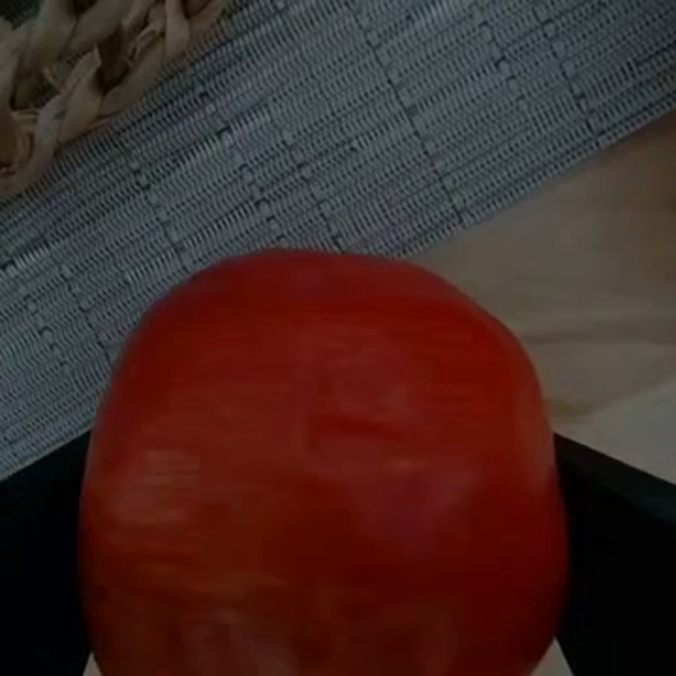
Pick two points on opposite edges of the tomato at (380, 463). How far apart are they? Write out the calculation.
Actual size ≈ 5.9 cm
Edge pixels: (89, 463), (553, 463)
Size in pixels = 553 − 89 = 464 px
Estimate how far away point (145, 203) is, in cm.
13.4
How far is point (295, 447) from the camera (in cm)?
7.1
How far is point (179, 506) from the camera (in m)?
0.07
